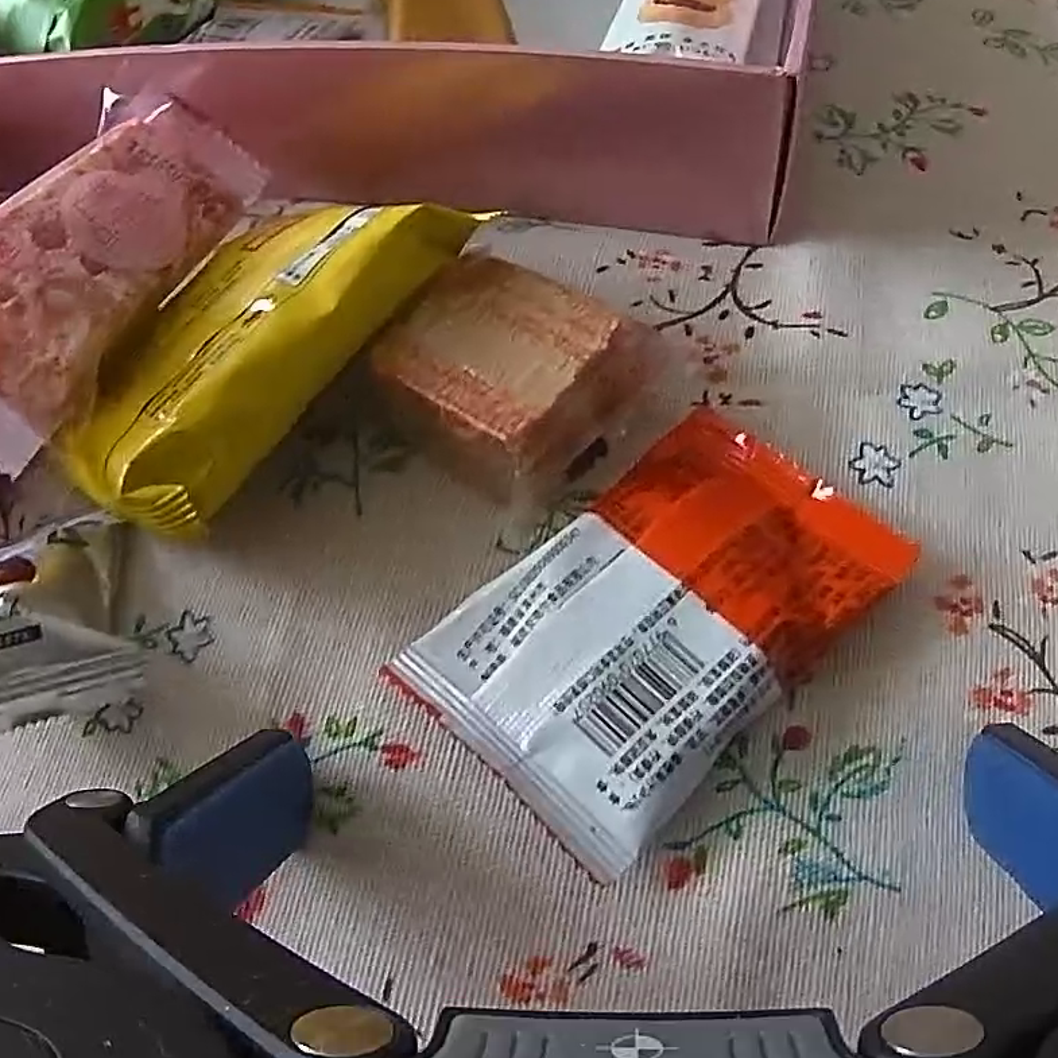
- true width of the orange packet at (597, 674): 43 millimeters
- real distance the orange packet at (597, 674) to the yellow bag at (208, 388): 78 millimeters
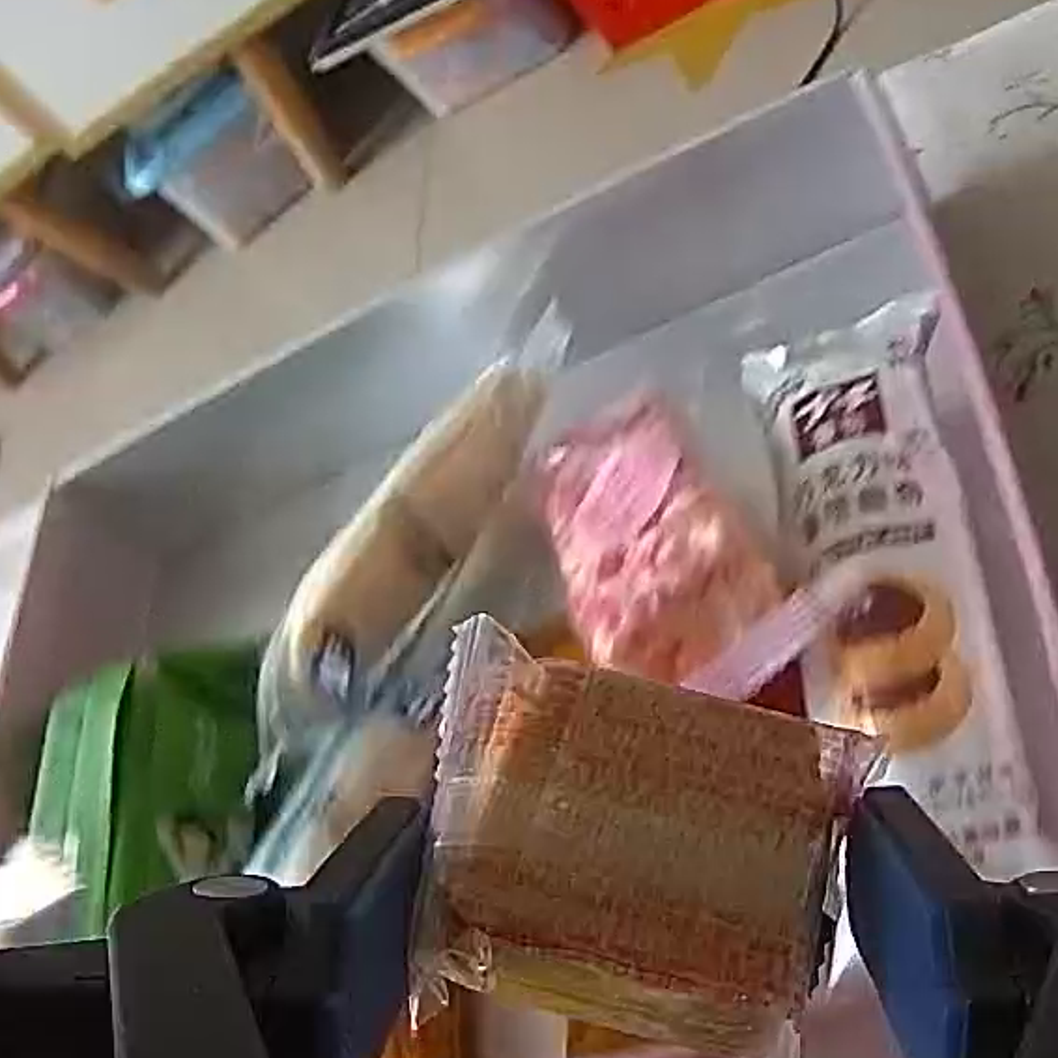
- true width of the cookie packet at (638, 847): 40 millimeters
- real distance the cookie packet at (638, 847) to the pink snack at (668, 569): 116 millimeters
